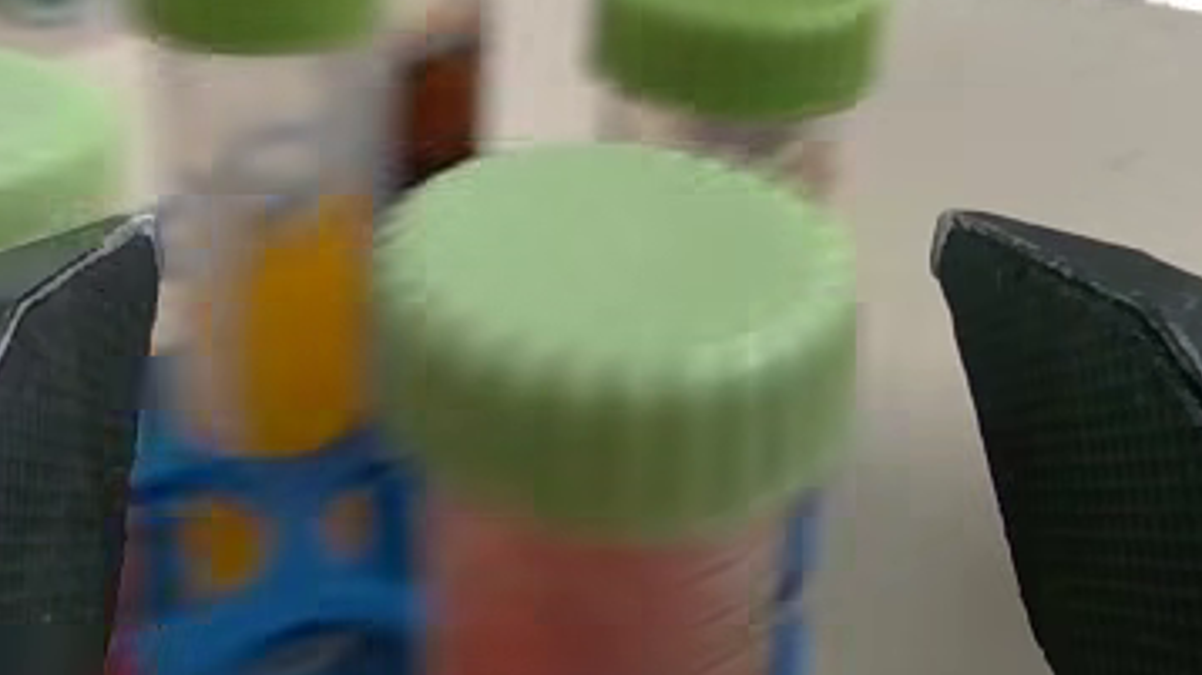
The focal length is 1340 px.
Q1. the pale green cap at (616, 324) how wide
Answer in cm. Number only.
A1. 3.1

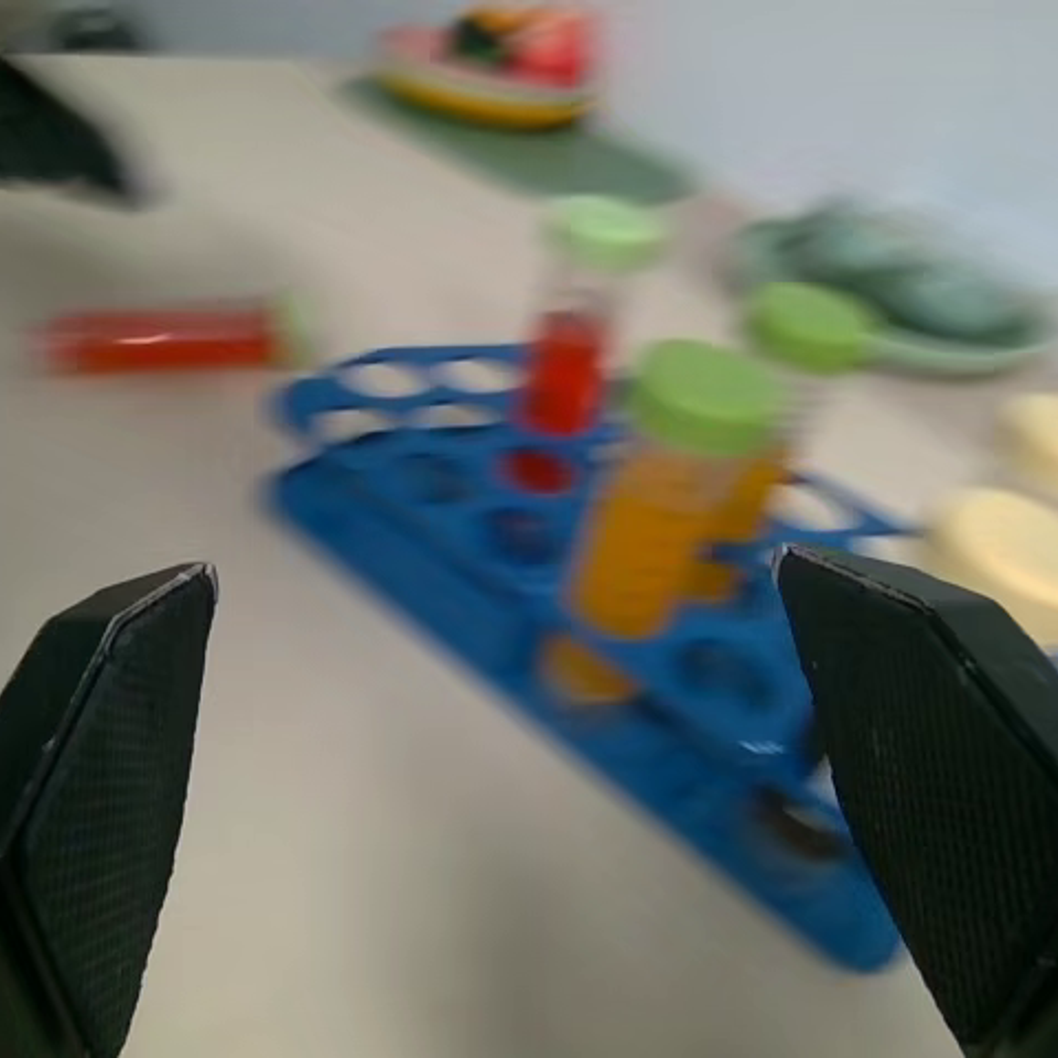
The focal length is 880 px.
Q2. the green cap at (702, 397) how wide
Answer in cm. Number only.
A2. 3.0

